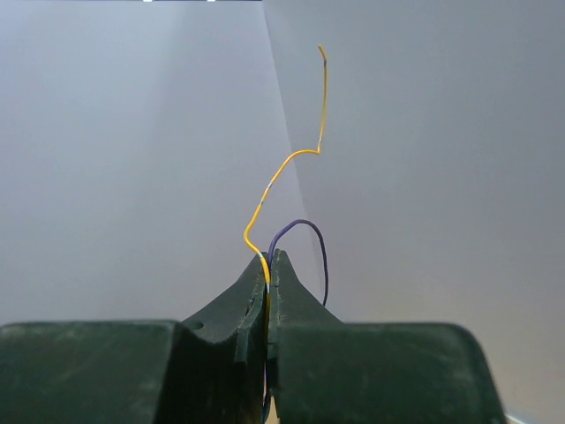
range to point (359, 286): 0.903 m
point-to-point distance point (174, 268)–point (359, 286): 0.463 m
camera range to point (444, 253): 0.678 m
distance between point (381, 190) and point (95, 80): 0.603 m
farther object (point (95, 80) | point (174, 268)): Point (174, 268)
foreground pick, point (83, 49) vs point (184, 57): Point (83, 49)
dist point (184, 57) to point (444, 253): 0.665 m
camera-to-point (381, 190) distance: 0.742 m
